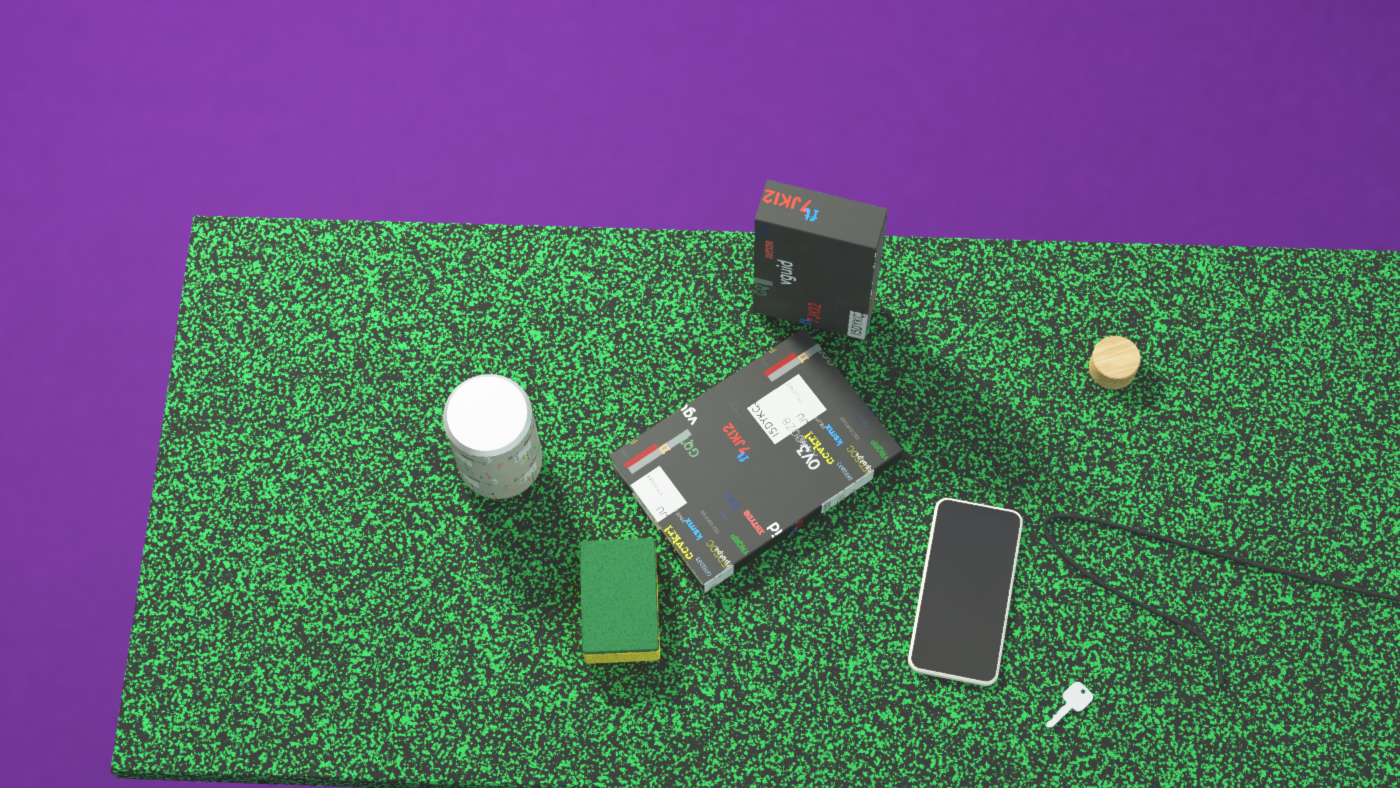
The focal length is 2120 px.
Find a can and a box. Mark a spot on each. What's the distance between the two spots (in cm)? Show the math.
Can: pixel (493, 436), depth ≈ 174.9 cm
Box: pixel (817, 258), depth ≈ 177.6 cm
Difference across the image ≈ 30.7 cm
Depth difference = 177.6 − 174.9 = 2.7 cm
Straight-line distance = √(difference across the image² + depth difference²) = √(30.7² + 2.7²) = 30.8 cm
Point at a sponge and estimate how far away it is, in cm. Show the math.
Pixel: (619, 600)
Edge pixels: (617, 540), (621, 661)
Span in pixels = √((621 − 617)² + (661 − 540)²) = 121 px
Real span ≈ 10.3 cm
Depth = focal length × real span / span in pixels = 2120 × 10.3 / 121 = 180.5 cm
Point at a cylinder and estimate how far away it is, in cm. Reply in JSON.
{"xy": [1114, 362], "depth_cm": 185.9}
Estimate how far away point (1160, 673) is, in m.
1.776
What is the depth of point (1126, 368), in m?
1.856
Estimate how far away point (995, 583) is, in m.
1.800
